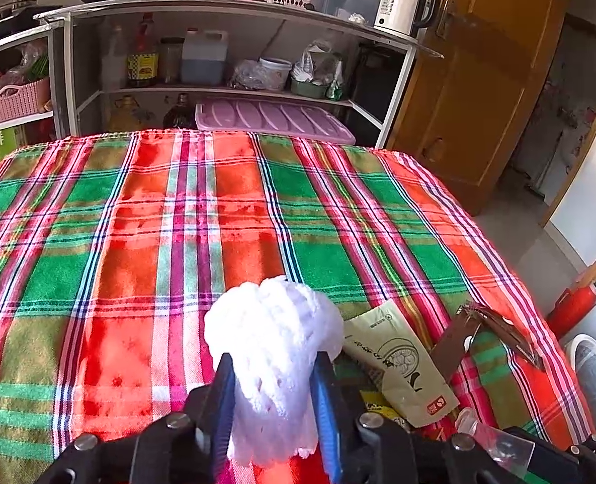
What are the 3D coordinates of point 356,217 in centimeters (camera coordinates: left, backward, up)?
(-5.3, -27.5, 2.2)

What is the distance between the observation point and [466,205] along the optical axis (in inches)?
58.77

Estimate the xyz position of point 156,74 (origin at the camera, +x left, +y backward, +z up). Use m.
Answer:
(0.479, -0.904, 0.615)

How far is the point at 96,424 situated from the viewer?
0.319 ft

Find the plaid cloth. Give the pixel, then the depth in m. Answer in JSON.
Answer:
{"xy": [85, 257], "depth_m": 0.169}

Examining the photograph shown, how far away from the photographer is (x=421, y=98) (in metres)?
1.035

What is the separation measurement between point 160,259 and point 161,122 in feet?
3.544

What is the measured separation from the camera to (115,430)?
9.9cm

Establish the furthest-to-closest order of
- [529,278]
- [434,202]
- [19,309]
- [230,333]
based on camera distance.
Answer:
[529,278] > [434,202] > [19,309] > [230,333]

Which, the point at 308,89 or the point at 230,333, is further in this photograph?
the point at 308,89

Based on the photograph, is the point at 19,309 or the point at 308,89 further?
the point at 308,89

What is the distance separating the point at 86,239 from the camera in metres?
0.180

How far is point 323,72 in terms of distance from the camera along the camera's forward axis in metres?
1.050

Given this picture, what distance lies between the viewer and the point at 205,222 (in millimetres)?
216

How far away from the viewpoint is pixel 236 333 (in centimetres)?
9.4

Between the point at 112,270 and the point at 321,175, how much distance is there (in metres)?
0.221

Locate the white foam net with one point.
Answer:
[272,337]

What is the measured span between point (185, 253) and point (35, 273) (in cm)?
10.7

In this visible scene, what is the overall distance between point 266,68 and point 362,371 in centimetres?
109.8
